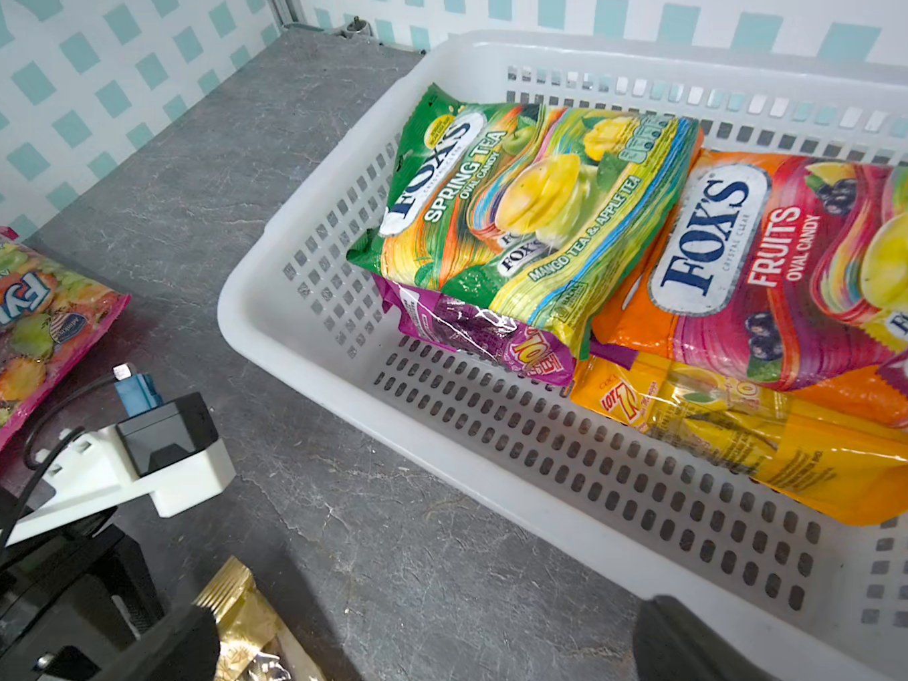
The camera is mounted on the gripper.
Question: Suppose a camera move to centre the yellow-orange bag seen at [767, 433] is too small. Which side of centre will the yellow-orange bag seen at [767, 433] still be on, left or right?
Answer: Right

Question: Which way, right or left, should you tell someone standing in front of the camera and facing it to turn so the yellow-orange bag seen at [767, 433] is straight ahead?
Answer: Left

